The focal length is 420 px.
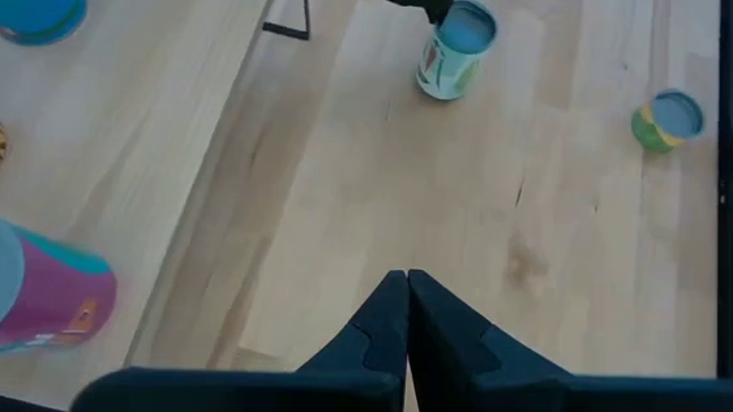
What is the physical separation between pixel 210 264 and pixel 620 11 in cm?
60.0

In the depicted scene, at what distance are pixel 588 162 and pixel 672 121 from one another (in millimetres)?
102

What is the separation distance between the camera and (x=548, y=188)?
0.471m

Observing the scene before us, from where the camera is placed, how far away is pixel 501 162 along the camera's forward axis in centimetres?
47.6

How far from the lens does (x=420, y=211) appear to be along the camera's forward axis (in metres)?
0.449

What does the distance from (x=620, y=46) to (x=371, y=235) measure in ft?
1.349

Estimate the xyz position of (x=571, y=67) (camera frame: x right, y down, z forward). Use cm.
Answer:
(25.5, -17.2, 52.5)

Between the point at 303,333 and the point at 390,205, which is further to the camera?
the point at 390,205

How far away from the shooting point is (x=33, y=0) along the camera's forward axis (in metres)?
0.279

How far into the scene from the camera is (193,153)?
29.2 cm

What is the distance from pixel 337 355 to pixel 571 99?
53.6 centimetres

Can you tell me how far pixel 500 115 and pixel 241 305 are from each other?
353 mm

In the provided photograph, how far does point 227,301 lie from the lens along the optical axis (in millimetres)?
404

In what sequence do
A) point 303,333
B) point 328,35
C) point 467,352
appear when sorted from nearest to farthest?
point 467,352
point 303,333
point 328,35

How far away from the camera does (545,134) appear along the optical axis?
49.2 cm

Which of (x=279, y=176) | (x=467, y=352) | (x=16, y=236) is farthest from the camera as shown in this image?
(x=279, y=176)

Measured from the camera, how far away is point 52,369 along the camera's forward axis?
24.3 cm

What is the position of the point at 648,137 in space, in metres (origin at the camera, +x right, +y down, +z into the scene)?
(0.327, -0.079, 0.488)

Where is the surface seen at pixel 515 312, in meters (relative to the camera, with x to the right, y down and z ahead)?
(0.151, 0.108, 0.426)

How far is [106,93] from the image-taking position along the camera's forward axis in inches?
11.80

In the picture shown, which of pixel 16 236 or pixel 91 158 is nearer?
pixel 16 236

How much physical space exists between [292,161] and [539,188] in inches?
10.76

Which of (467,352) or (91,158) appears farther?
(91,158)
